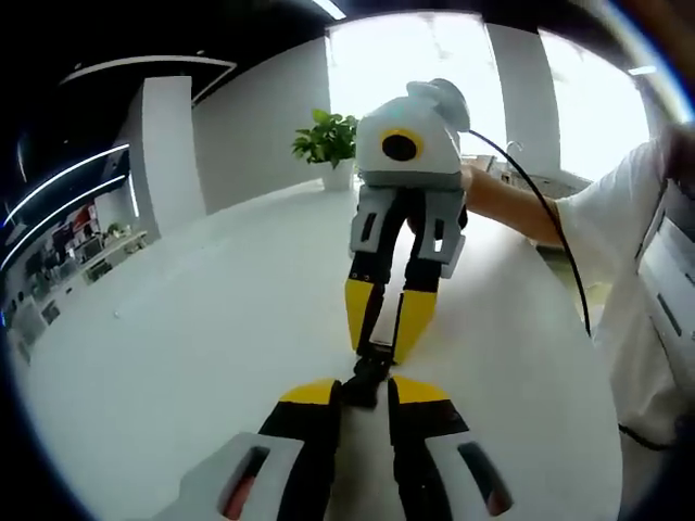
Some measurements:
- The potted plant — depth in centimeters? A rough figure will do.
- Roughly 82 centimeters.
